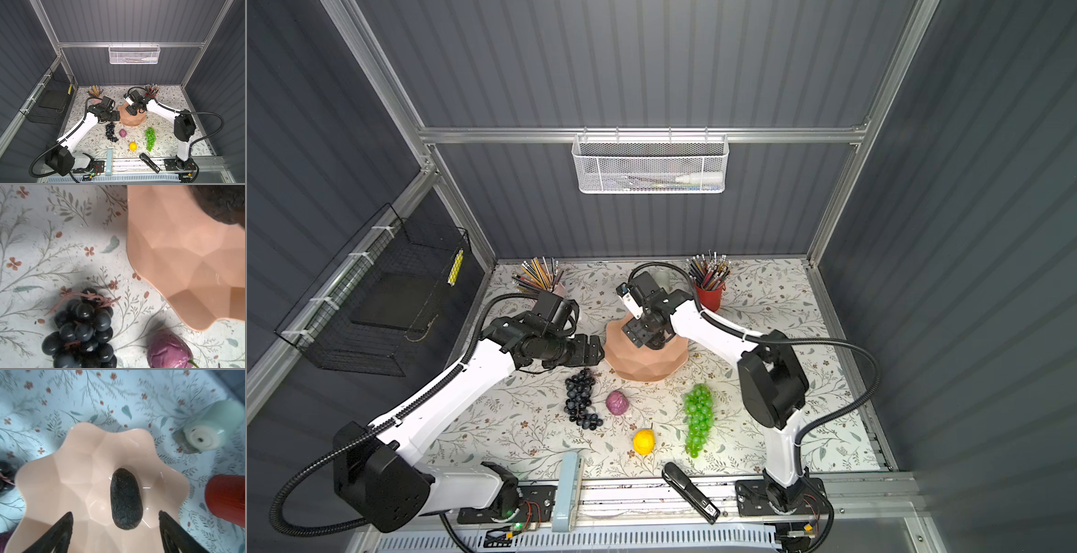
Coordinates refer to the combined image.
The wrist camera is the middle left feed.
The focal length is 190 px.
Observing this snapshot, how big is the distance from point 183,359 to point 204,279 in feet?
0.332

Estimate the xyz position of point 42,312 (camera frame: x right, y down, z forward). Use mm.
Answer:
(-93, 41, 235)

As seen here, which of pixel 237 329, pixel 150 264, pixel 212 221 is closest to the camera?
pixel 150 264

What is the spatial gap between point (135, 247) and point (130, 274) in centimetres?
6.5

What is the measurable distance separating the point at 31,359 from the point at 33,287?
8.1cm

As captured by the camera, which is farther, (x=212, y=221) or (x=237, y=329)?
(x=237, y=329)

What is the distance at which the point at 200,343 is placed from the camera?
26.9 cm

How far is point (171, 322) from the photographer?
0.260m

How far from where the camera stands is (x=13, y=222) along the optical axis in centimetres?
22.4

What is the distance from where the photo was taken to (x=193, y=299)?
0.220 metres

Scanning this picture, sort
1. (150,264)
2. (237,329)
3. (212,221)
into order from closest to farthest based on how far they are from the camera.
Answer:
1. (150,264)
2. (212,221)
3. (237,329)

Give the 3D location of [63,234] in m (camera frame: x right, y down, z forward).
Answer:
(-0.068, -0.048, 0.232)

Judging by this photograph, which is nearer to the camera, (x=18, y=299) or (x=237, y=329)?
(x=18, y=299)

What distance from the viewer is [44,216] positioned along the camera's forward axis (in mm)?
228

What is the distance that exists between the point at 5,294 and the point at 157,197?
20.5 cm

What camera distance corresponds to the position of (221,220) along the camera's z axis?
8.87 inches

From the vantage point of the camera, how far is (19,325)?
0.232m

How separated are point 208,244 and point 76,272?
18.5 centimetres

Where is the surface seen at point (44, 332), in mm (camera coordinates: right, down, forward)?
(-92, 63, 236)

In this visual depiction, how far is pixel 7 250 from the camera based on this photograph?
0.738ft

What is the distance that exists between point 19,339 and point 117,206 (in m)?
0.190

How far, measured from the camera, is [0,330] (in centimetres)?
23.0

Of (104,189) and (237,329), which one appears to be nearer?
(104,189)
